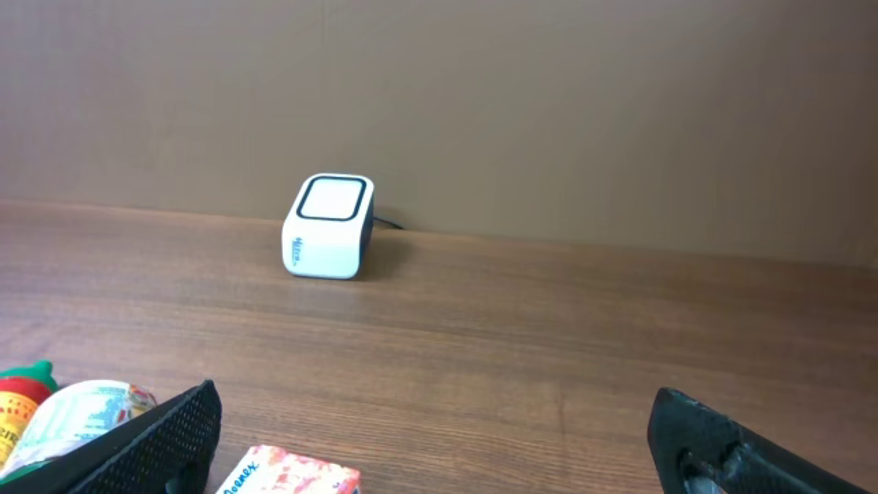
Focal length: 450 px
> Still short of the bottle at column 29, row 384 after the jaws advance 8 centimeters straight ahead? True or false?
true
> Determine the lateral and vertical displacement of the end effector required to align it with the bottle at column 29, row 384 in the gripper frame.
left 26.9 centimeters, down 13.4 centimeters
